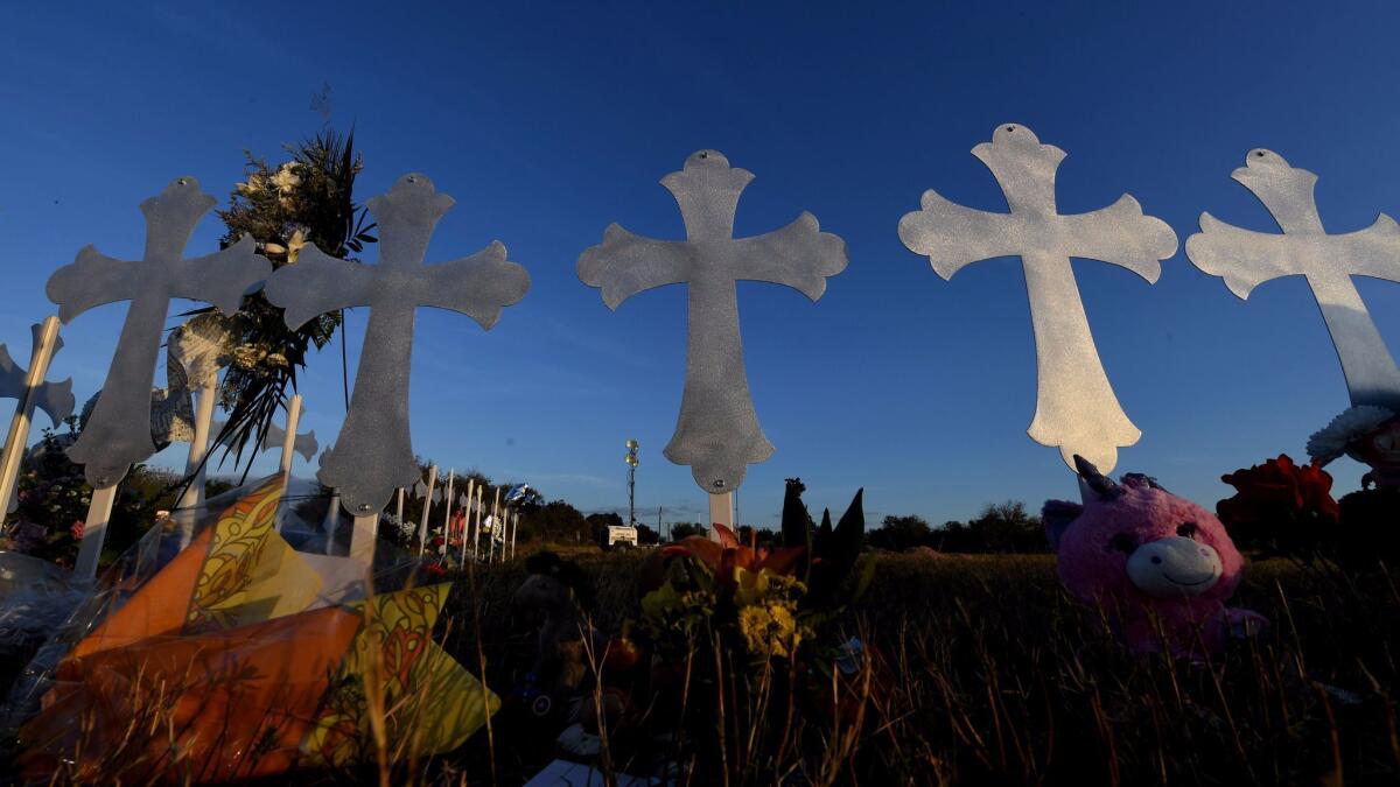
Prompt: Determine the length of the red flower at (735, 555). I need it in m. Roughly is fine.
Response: 0.18 meters

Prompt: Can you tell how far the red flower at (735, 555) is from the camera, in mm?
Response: 1021 millimeters

